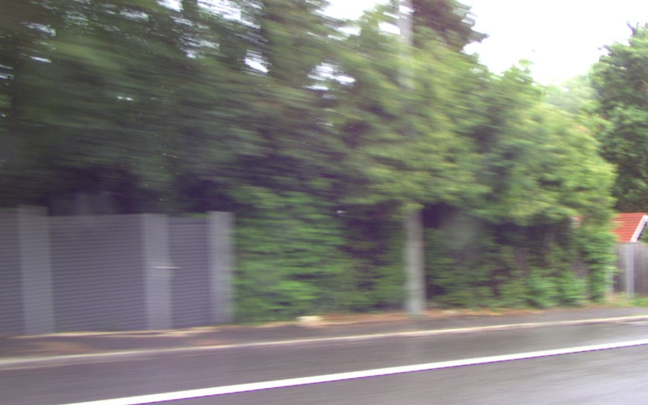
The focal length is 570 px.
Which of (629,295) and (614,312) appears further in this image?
(629,295)

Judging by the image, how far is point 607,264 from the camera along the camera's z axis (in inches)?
659

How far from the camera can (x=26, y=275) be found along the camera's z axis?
318 inches

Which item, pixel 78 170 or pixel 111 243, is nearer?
pixel 111 243

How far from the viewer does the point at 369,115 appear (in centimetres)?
1036

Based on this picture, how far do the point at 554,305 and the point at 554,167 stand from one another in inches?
129

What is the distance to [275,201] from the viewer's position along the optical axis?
398 inches

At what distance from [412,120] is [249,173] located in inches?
123

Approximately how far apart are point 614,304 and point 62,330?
13.8 meters

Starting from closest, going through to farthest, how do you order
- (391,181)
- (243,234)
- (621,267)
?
(243,234) → (391,181) → (621,267)

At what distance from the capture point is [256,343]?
8400 millimetres

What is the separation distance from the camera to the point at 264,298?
9.96m

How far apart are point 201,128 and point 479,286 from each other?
8156 millimetres

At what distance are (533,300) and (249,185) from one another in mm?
8584

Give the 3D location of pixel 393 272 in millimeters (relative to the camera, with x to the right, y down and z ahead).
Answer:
(1393, 1369, 11683)

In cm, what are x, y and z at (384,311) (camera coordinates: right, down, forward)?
(121, 212, 1152)

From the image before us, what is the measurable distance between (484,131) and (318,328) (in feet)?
18.8

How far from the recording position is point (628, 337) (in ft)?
33.1

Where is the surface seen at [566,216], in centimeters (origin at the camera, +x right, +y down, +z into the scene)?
(667, 40, 1628)

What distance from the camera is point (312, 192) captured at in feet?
34.6

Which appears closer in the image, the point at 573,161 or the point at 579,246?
the point at 573,161

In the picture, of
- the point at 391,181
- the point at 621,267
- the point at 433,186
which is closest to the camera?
the point at 391,181

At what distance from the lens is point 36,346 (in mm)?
6907
